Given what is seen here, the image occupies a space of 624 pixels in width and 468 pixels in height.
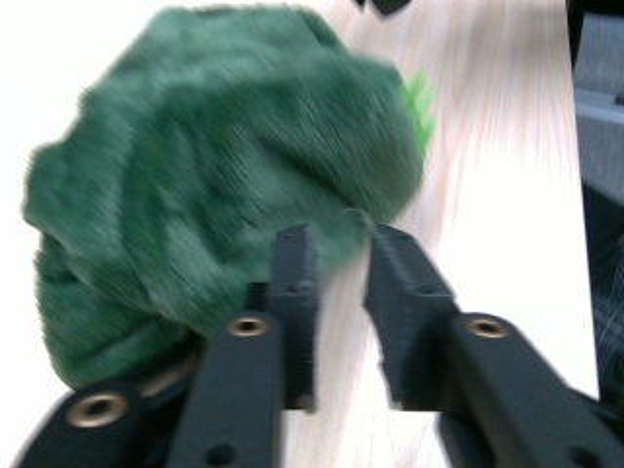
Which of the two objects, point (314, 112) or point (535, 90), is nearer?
point (314, 112)

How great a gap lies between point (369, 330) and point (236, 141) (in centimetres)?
9.3

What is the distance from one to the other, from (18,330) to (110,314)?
0.234ft

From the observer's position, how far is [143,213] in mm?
133

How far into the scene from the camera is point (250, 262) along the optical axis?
13.1 centimetres

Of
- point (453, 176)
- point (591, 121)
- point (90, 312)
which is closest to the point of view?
point (90, 312)

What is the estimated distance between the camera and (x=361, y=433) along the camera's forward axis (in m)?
0.154

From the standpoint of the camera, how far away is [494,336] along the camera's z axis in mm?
70

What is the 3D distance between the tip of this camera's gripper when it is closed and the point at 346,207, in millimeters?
50

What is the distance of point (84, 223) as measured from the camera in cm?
12.9

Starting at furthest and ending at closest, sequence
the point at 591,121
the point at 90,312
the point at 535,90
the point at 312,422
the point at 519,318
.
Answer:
the point at 591,121
the point at 535,90
the point at 519,318
the point at 312,422
the point at 90,312

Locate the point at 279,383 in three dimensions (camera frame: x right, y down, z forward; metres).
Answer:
(-0.005, 0.022, 0.061)

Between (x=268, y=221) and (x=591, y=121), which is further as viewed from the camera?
(x=591, y=121)

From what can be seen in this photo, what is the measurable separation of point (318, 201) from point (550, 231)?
125 mm

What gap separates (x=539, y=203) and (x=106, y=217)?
19.7 centimetres

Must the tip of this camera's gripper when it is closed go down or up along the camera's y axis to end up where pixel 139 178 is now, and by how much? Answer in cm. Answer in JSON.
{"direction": "up", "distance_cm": 2.5}

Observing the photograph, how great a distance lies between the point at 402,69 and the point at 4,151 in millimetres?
236

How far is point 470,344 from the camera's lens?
0.068 meters

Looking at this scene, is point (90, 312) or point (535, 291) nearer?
point (90, 312)

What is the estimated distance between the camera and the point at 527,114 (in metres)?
0.250

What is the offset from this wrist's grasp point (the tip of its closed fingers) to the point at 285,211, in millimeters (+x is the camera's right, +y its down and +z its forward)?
(-17, -15, 34)

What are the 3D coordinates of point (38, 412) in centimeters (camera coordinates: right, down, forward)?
(-10.2, 6.6, 15.4)

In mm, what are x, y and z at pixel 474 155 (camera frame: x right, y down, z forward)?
(88, -43, 231)

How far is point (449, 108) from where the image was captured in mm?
251

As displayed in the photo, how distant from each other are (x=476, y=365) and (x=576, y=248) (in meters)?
0.169

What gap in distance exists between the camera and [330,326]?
176 millimetres

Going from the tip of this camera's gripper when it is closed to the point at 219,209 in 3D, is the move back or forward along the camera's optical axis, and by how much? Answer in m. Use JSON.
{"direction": "forward", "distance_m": 0.029}
